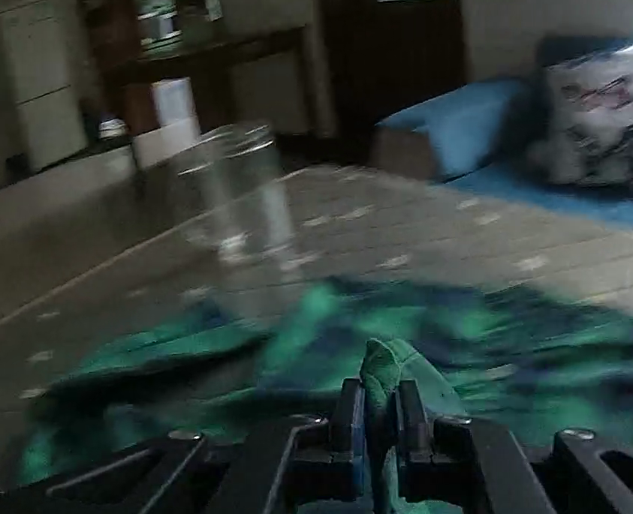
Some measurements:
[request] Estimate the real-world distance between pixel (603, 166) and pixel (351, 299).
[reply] From pixel (603, 166) to pixel (351, 299) it is 118.3 cm.
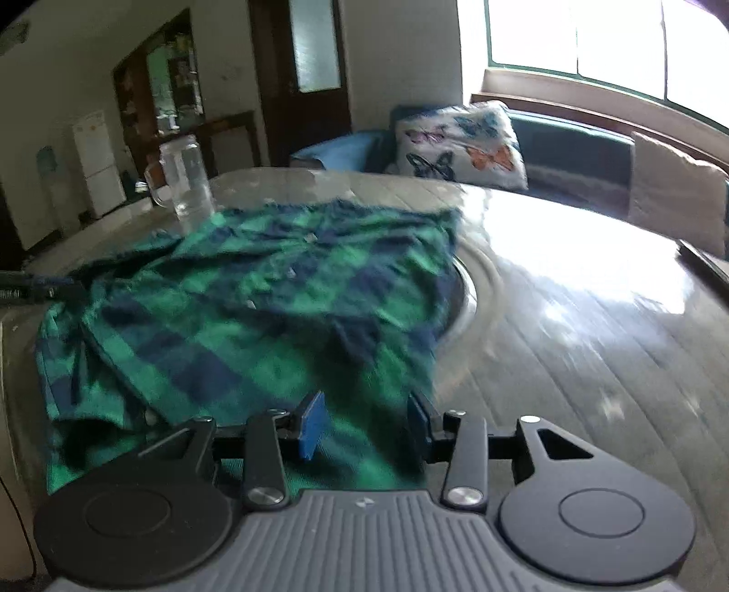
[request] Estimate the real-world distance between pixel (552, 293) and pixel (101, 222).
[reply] From pixel (552, 293) to pixel (101, 222) it is 478.5 cm.
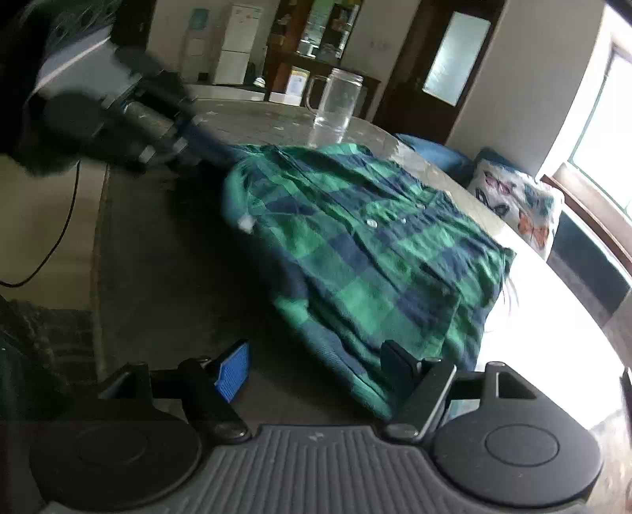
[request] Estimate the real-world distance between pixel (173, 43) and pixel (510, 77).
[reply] From pixel (173, 43) to pixel (510, 77) it is 477.7 cm.
